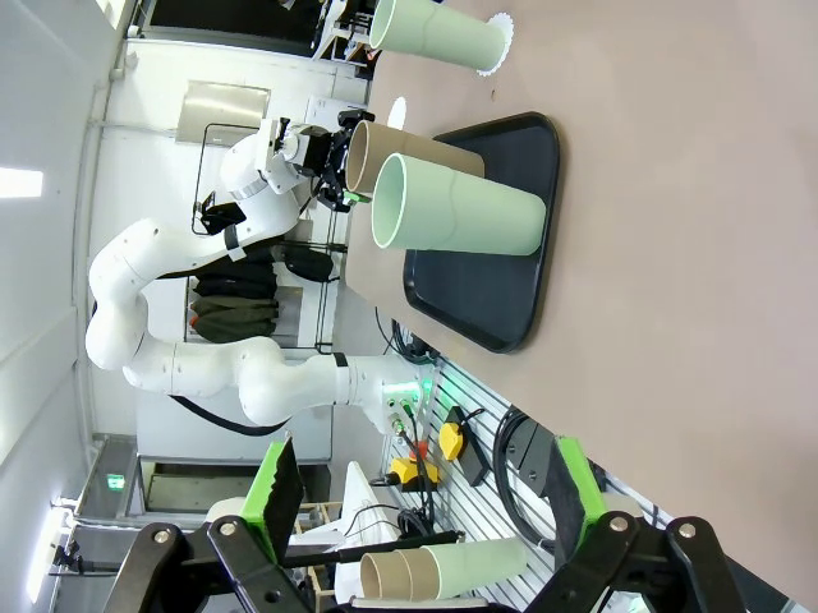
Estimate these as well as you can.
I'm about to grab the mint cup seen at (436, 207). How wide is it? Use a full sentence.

The real-world width of the mint cup seen at (436, 207) is close to 0.073 meters.

